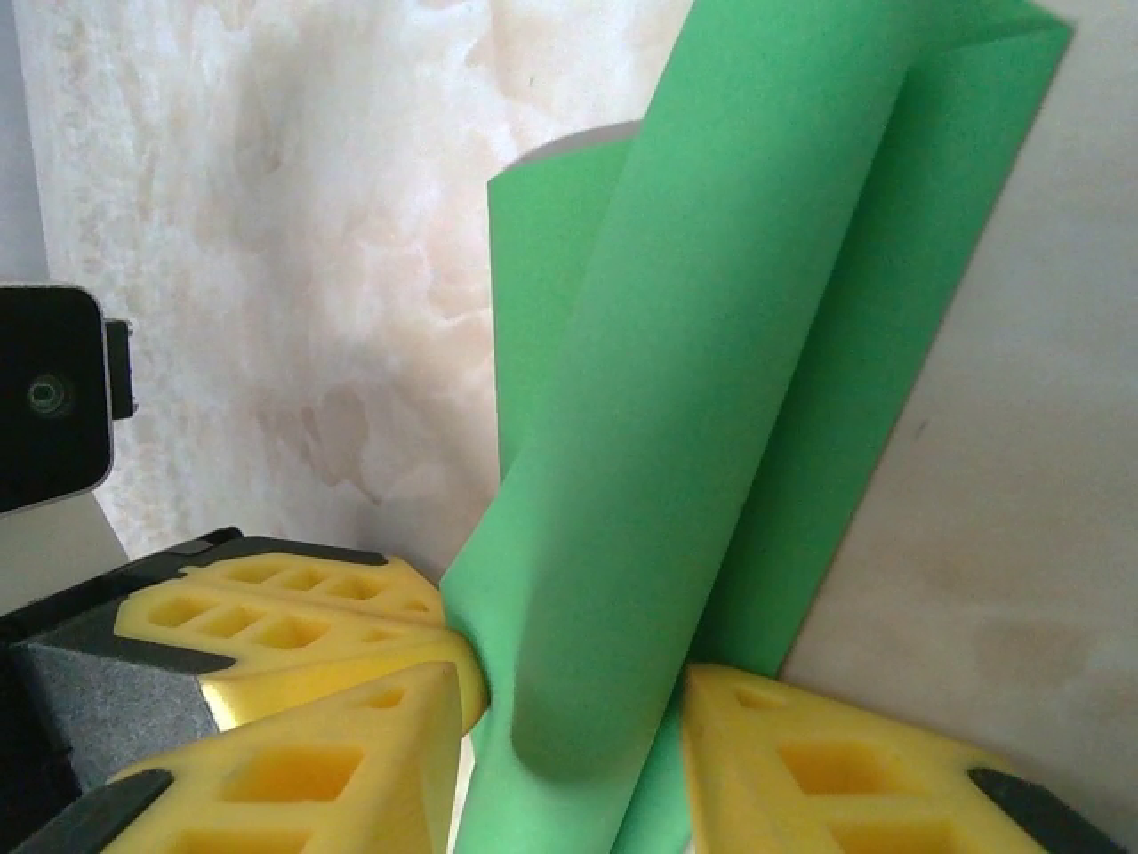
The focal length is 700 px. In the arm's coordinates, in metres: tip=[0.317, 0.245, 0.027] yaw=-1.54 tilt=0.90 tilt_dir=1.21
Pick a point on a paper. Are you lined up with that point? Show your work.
Paper: at (792, 196)
Where the gripper would land if lowered vertically: (574, 699)
Offset right in the image ≈ 0.027 m
Offset up in the image ≈ 0.061 m
Image right, in the arm's axes = (cos(yaw), sin(yaw)) = (cos(-1.54), sin(-1.54)) = (0.031, -1.000)
Image up, in the arm's axes = (-sin(yaw), cos(yaw)) = (1.000, 0.031)
Move = offset right · image right + offset up · image up = 0.027 · (0.031, -1.000) + 0.061 · (1.000, 0.031) = (0.062, -0.025) m
Target = tip + move = (0.317, 0.245) + (0.062, -0.025) = (0.379, 0.220) m
Distance to move = √(0.062² + (-0.025)²) = 0.067 m
Lined up (within 0.02 m)? 0.067 ≥ 0.02, so no
